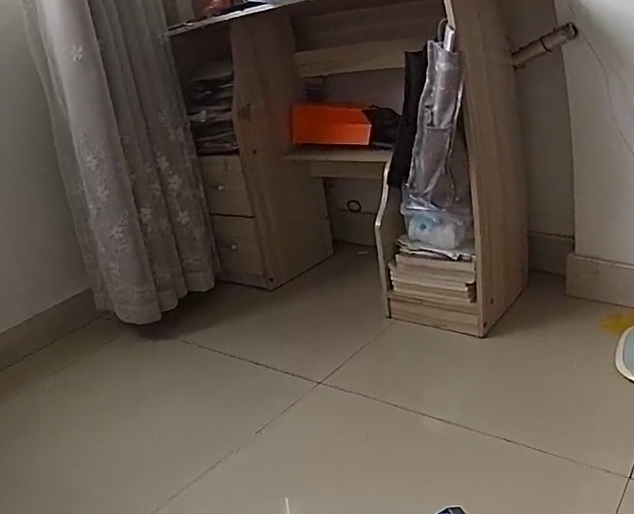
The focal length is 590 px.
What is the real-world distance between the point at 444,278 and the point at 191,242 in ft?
2.05

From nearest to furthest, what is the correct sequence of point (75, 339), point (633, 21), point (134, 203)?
point (633, 21) → point (134, 203) → point (75, 339)

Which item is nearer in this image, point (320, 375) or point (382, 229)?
point (320, 375)

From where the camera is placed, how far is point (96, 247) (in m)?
1.30

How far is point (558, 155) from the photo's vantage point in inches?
49.76

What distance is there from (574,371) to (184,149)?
3.299 feet

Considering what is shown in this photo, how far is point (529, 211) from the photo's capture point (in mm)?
1363

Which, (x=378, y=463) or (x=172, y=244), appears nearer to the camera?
(x=378, y=463)

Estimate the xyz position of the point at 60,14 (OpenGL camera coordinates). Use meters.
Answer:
(-0.514, 0.544, -1.099)

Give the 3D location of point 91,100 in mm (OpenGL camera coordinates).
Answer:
(-466, 351, -1169)

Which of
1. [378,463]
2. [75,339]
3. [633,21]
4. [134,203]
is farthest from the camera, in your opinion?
[75,339]

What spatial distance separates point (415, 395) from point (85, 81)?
920 mm

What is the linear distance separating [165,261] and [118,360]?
0.27 m

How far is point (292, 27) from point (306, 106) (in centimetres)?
24.2

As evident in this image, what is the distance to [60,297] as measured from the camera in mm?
1445

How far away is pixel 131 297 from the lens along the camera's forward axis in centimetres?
131.4

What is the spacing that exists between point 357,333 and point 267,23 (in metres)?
0.82

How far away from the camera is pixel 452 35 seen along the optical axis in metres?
0.96

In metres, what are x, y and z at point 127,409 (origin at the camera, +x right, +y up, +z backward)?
(-0.368, -0.296, -1.076)

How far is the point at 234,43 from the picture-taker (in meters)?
1.37

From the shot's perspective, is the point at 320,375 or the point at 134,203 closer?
the point at 320,375

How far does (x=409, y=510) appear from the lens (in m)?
0.75

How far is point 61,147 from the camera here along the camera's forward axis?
4.118 feet
